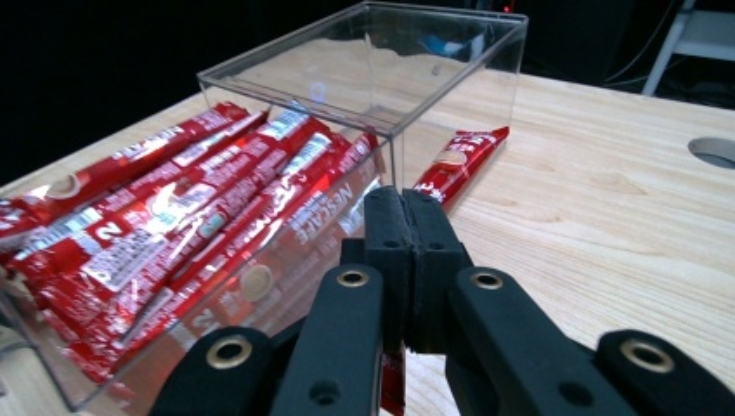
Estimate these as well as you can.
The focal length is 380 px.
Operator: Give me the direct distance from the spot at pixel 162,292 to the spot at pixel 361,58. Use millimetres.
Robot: 306 millimetres.
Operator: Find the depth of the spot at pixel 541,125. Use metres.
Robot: 0.372 metres.
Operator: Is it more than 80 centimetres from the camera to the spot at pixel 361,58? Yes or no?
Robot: No.
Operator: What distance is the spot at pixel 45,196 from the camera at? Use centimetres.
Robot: 16.7 centimetres.
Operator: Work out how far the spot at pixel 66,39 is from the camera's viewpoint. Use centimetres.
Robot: 91.0 centimetres.
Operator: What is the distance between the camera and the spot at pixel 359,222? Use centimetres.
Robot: 19.5 centimetres.
